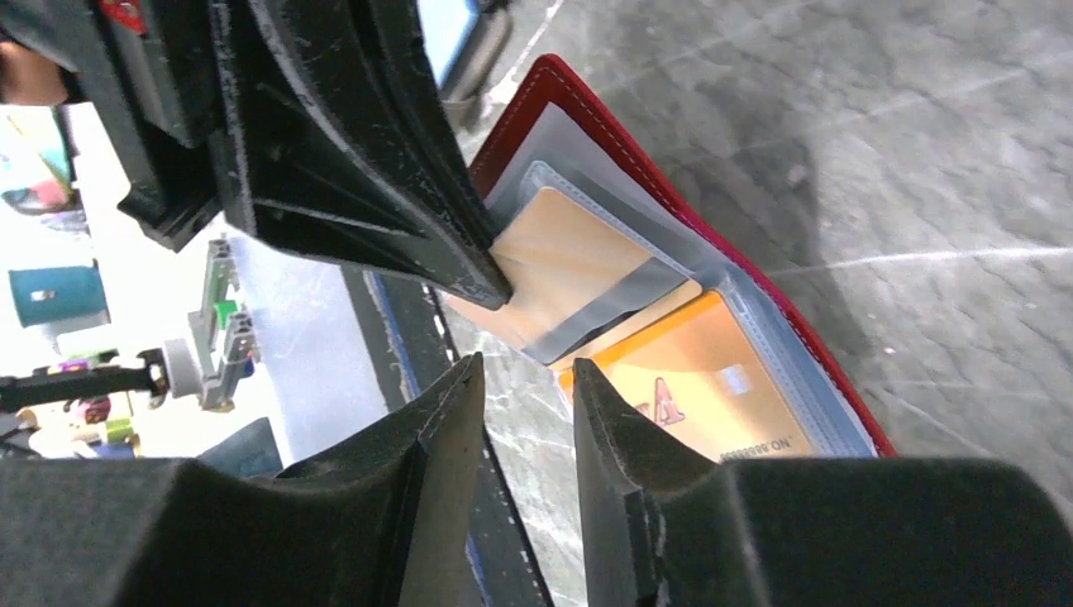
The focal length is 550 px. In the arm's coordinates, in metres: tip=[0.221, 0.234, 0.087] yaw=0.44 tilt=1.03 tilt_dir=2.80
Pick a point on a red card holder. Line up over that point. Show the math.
Red card holder: pixel (553, 85)
Spot straight below the gripper: (636, 339)
Error right in the picture ≈ -0.009 m
Error up in the picture ≈ 0.076 m
Picture right, in the arm's axes = (cos(yaw), sin(yaw)) = (cos(0.44), sin(0.44)) = (0.905, 0.426)
Picture up, in the arm's axes = (-sin(yaw), cos(yaw)) = (-0.426, 0.905)
Move = error right · picture right + error up · picture up = -0.009 · (0.905, 0.426) + 0.076 · (-0.426, 0.905) = (-0.041, 0.065) m
New position = tip + move = (0.221, 0.234) + (-0.041, 0.065) = (0.180, 0.299) m
Distance to move = √((-0.041)² + 0.065²) = 0.077 m
Lined up before moving (within 0.02 m)? 0.077 ≥ 0.02, so no
